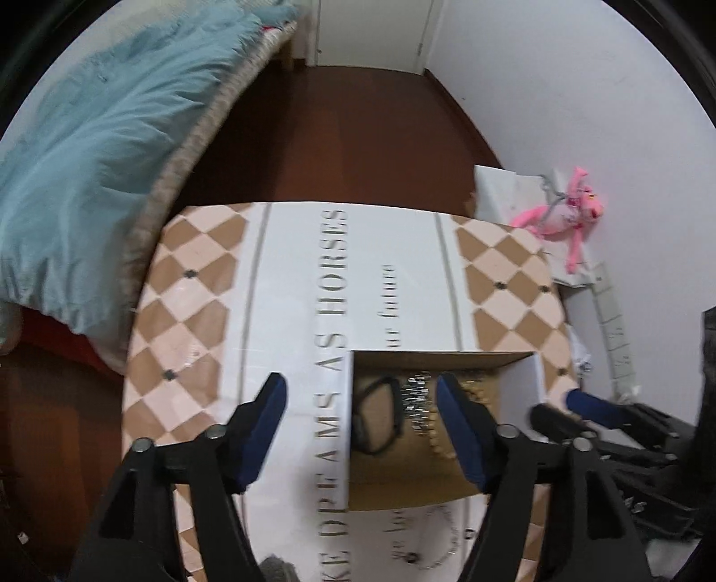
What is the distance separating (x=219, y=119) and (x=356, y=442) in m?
0.710

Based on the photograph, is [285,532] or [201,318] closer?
[285,532]

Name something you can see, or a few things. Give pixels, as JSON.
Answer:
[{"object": "teal duvet", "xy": [103, 147]}]

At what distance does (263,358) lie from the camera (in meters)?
0.253

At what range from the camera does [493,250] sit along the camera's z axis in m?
0.344

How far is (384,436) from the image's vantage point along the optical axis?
0.774 ft

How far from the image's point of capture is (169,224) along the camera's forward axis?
0.986 feet

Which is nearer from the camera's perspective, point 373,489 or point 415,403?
point 373,489

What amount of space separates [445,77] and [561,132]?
1210 millimetres

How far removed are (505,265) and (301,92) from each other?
164.7 centimetres

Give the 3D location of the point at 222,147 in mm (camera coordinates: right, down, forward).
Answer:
(-632, -721, 999)

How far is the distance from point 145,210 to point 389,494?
485 millimetres

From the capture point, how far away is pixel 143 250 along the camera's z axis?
0.325 m

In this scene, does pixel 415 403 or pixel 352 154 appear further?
pixel 352 154

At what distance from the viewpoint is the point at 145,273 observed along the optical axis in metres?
0.339

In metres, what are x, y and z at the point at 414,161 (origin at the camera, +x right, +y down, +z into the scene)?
(0.239, -0.631, 1.079)

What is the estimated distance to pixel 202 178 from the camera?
2.995 feet

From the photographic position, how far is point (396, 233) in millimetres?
332
